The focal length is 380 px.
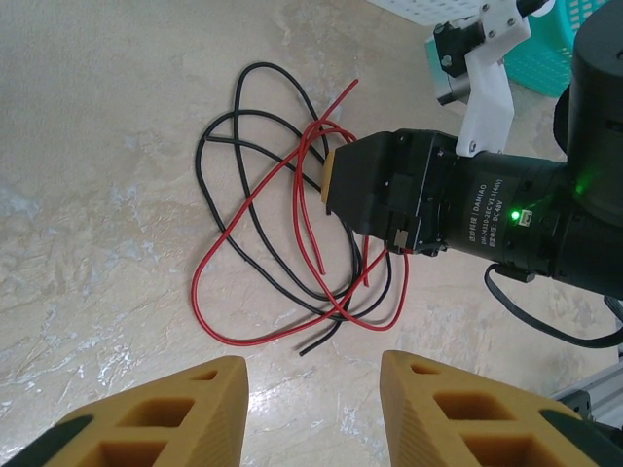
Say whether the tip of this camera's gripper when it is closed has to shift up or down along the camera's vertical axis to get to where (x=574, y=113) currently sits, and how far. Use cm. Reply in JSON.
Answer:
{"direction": "up", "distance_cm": 7.1}

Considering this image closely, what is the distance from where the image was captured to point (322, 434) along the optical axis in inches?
10.99

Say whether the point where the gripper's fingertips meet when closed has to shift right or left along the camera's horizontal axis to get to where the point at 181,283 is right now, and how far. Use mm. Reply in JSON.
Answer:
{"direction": "left", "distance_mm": 77}

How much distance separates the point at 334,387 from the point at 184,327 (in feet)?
0.417

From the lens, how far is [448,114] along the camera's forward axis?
390mm

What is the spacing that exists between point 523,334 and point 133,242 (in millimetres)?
438

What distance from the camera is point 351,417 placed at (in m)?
0.295

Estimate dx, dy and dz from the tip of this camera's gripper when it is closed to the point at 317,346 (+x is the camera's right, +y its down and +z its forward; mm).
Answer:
(7, 51, 187)

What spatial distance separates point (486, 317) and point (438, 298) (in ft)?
0.273

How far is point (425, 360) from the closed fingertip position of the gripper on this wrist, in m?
0.028

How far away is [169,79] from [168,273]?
0.392 feet

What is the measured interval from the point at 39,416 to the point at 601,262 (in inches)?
10.25

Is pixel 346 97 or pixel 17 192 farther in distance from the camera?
pixel 346 97

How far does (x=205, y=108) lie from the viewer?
24.5 cm

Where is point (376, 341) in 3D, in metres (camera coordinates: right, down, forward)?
(0.057, 0.091, 0.314)

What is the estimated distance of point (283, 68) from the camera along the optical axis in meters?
0.280

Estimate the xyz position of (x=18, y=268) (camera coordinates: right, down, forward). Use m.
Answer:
(-0.143, 0.018, 0.185)

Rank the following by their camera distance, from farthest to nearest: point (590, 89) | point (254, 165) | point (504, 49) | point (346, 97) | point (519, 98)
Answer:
point (519, 98) > point (346, 97) > point (254, 165) > point (504, 49) > point (590, 89)

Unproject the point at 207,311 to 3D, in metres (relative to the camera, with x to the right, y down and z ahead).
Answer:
(-0.062, 0.051, 0.237)

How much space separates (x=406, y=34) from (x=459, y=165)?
0.769ft

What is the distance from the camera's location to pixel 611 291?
14.5 cm

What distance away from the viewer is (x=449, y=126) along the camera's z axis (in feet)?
1.275

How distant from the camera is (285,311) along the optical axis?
268 mm

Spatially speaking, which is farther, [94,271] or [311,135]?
[311,135]

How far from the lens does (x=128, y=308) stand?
0.695 feet

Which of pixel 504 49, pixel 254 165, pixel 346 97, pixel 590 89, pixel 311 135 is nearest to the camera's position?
pixel 590 89

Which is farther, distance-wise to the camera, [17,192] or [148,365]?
[148,365]
